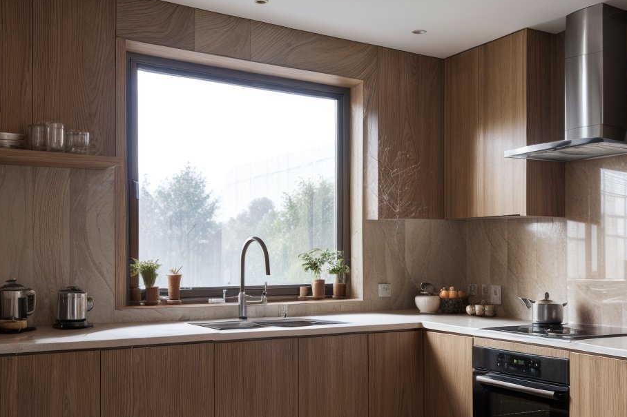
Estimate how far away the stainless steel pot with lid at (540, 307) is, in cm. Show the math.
Opposite edges: (523, 303), (566, 303)
Physical size: about 21.4 cm
Size in pixels = 566 - 523 = 43 px
Focal length: about 680 px
Distance = focal length * physical size / size in pixels = 680 * 21.4 / 43 = 338.4 cm
